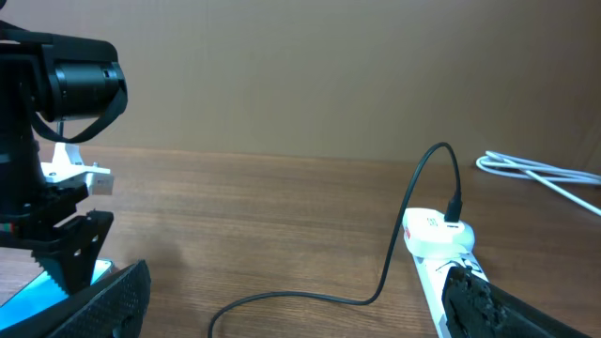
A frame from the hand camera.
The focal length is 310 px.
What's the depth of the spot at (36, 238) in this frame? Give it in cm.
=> The camera sees the spot at (36, 238) at a depth of 22.9 cm.
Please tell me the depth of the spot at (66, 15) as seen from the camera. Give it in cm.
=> The camera is separated from the spot at (66, 15) by 55.8 cm.
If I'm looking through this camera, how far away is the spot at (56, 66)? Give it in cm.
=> Relative to the camera, the spot at (56, 66) sits at a depth of 23.2 cm.
